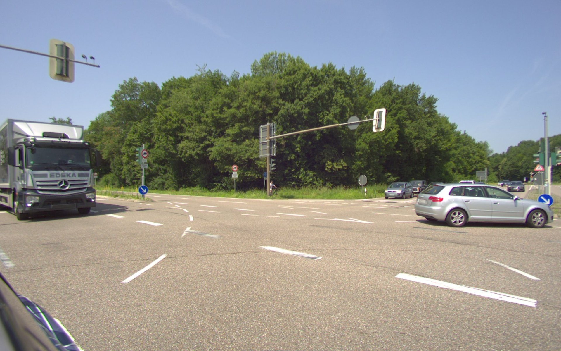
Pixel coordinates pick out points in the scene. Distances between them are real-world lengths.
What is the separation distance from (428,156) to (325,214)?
4899cm

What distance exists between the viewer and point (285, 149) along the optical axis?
114 ft

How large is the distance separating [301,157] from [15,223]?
28.3 metres

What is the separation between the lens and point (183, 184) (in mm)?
44518

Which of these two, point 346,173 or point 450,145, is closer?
point 346,173

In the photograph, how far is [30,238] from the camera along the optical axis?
24.3 ft

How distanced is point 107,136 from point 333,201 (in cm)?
5852

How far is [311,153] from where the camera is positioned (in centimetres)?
3652

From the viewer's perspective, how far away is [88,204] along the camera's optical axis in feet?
39.9

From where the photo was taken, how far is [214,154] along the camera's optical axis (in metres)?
33.7

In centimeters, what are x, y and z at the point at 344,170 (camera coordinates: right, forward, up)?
(890, 3804, 53)

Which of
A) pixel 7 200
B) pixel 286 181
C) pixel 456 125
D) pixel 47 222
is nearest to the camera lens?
pixel 47 222

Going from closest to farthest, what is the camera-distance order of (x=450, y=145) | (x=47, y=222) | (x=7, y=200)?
(x=47, y=222)
(x=7, y=200)
(x=450, y=145)

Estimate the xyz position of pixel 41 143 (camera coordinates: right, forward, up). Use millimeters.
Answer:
(-9044, 11257, 1178)

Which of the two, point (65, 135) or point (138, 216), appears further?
point (65, 135)

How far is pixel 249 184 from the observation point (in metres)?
39.4

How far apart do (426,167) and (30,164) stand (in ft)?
201

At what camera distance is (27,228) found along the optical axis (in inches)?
358

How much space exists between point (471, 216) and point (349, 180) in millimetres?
34162

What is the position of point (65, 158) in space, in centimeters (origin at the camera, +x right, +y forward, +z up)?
(-914, 1267, 67)

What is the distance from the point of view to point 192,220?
10207mm

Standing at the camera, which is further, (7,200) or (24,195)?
(7,200)

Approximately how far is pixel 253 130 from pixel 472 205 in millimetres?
27882
